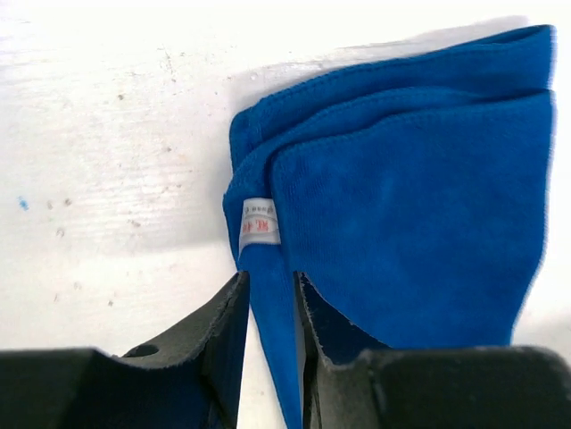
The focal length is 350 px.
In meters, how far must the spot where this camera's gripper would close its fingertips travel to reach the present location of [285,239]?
0.02

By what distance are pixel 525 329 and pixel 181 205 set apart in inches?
9.94

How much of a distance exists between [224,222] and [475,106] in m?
0.13

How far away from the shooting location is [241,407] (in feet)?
0.76

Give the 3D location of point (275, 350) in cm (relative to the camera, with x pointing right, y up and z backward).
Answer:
(-0.9, -7.6, -19.9)

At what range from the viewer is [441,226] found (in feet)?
0.55

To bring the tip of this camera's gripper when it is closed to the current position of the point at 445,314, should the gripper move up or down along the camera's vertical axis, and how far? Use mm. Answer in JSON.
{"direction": "down", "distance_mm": 32}

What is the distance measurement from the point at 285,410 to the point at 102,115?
206 mm

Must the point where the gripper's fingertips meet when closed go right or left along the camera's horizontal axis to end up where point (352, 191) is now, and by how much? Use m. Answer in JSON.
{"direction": "right", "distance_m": 0.035}

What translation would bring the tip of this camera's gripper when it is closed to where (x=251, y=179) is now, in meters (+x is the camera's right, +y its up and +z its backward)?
(-0.009, 0.041, -0.002)

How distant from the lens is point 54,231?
6.41 inches

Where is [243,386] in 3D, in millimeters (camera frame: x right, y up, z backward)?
(-31, -110, -225)

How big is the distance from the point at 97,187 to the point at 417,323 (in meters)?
0.18

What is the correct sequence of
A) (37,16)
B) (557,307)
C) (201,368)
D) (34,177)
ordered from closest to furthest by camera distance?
(201,368) → (37,16) → (34,177) → (557,307)

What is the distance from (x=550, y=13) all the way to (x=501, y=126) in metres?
0.06

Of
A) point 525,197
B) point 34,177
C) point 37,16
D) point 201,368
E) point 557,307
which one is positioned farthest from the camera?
point 557,307

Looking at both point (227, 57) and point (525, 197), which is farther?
point (525, 197)

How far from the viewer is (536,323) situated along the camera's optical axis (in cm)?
24.9

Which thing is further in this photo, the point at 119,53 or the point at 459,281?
the point at 459,281

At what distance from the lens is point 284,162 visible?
0.480ft

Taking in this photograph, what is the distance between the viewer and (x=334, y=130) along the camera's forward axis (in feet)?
0.48

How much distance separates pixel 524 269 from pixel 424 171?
0.320ft

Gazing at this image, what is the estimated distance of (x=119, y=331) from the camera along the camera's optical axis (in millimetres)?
191

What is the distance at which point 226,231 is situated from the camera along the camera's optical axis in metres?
0.18

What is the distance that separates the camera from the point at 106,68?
139mm

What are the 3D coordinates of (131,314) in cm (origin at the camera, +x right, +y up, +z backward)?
(-8.7, -5.3, -18.8)

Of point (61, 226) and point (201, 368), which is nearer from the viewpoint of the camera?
point (201, 368)
